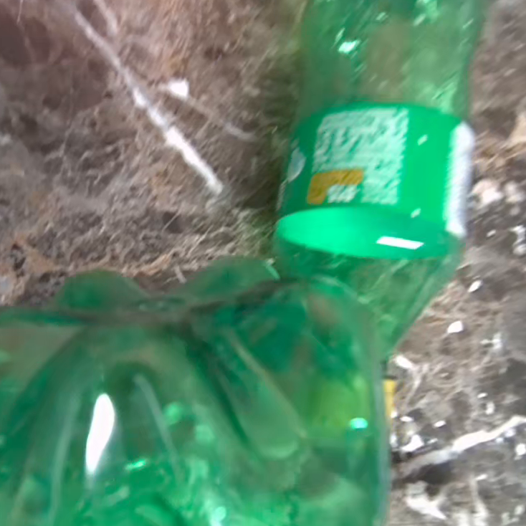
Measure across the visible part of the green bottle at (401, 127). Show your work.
Actual size ≈ 5.4 cm
Edges: (298, 114), (472, 136)
Apparent size = √((472 - 298)² + (136 - 114)²) = 175 px
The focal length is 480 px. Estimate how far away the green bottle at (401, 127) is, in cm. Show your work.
Distance from the camera = focal length × actual size / apparent size = 480 × 5.4 / 175 = 14.8 cm
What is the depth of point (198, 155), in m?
0.19
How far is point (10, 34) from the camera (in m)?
0.18
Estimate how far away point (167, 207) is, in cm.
19.0
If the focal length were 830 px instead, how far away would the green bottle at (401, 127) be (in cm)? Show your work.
Distance from the camera = focal length × actual size / apparent size = 830 × 5.4 / 175 = 25.6 cm
